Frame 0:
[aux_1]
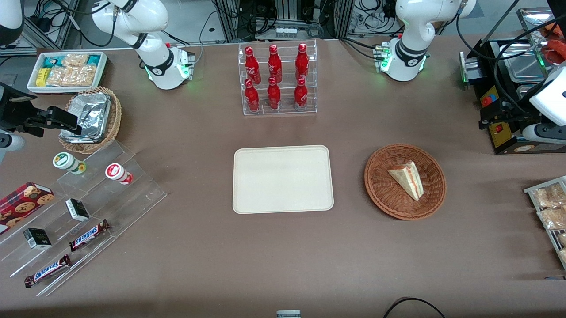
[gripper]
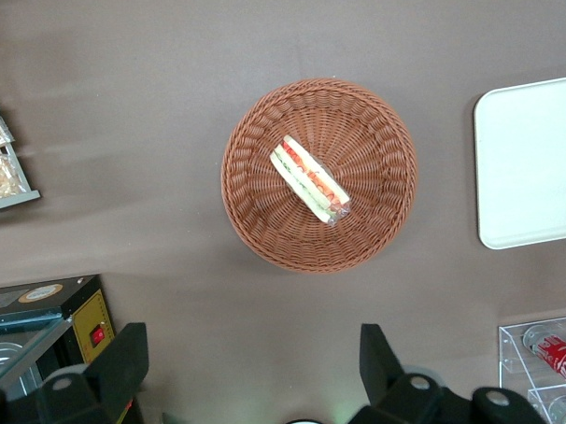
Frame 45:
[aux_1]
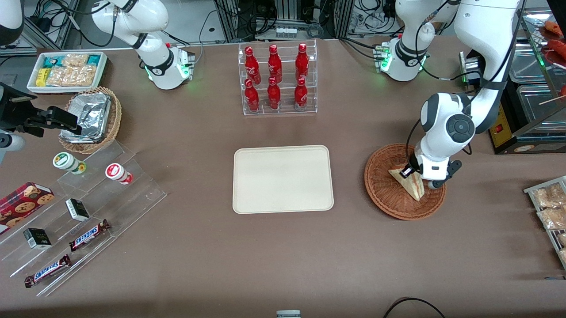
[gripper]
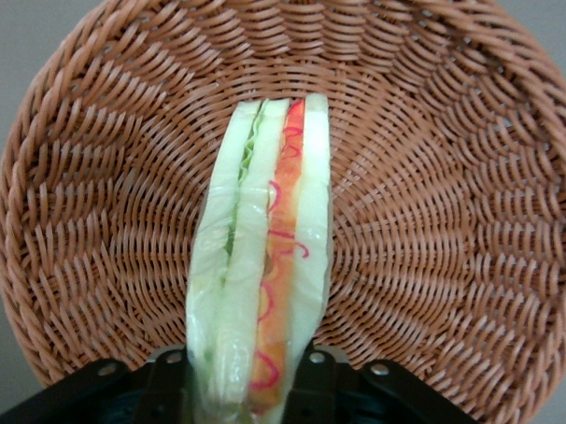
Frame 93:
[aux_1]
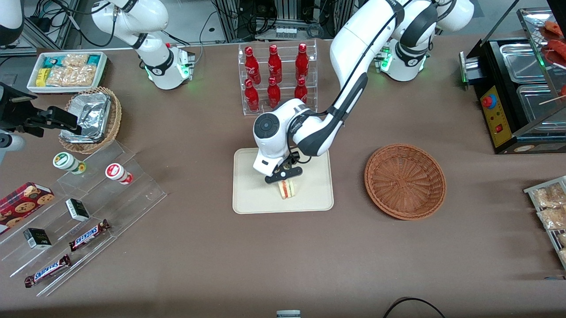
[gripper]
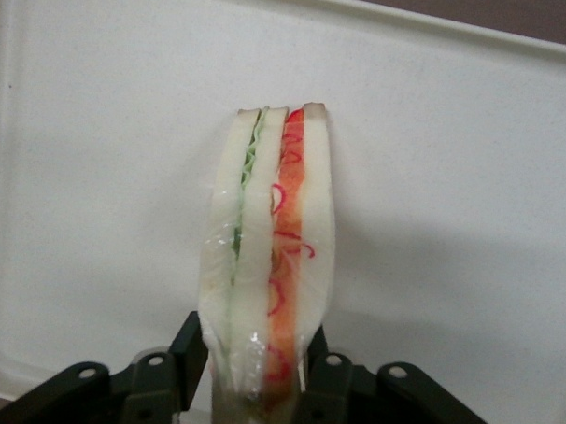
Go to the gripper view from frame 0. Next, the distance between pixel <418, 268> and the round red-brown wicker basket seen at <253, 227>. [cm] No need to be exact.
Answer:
30
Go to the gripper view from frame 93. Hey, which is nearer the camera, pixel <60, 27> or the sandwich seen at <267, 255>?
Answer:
sandwich seen at <267, 255>
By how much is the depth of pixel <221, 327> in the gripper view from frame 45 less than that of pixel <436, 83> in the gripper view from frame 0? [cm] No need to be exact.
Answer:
44
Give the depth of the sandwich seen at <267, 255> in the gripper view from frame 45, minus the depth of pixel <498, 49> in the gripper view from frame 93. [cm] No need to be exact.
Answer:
-5
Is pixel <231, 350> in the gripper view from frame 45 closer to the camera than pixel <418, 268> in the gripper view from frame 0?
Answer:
Yep.
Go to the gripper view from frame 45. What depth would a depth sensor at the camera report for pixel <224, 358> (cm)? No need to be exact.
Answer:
12
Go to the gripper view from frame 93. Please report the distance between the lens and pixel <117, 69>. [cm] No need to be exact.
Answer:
20
